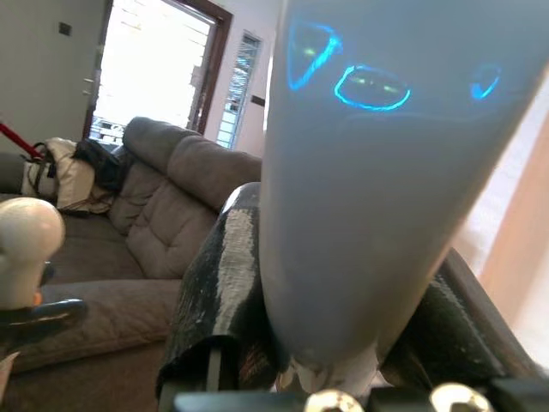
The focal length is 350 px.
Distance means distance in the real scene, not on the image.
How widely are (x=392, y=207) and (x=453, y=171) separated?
1.4 cm

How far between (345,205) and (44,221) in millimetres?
160

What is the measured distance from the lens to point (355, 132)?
61 millimetres

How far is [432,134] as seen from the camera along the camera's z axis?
6.3 cm

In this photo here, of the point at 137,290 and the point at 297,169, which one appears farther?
the point at 137,290

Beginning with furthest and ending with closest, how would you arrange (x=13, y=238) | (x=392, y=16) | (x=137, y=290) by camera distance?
1. (x=137, y=290)
2. (x=13, y=238)
3. (x=392, y=16)

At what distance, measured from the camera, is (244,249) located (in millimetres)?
69

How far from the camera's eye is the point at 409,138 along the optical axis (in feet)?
0.208

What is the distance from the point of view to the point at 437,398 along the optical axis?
6.0 centimetres

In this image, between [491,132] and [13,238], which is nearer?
[491,132]

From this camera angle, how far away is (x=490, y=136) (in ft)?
0.214

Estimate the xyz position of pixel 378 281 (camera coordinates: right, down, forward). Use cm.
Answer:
(2.0, 1.5, 6.8)

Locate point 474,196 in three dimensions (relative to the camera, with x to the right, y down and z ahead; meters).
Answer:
(0.042, -0.002, 0.072)

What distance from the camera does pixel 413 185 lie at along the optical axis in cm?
6.6

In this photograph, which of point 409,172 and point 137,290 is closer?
point 409,172

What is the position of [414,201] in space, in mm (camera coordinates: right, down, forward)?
(27, 0, 66)

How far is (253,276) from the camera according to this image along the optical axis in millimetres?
68

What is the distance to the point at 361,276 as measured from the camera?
0.222 feet

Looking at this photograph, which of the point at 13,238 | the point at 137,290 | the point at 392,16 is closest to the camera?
the point at 392,16

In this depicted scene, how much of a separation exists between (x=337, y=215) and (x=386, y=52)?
0.029m

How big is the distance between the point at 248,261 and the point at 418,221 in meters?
0.034

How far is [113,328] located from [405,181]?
31.79 inches
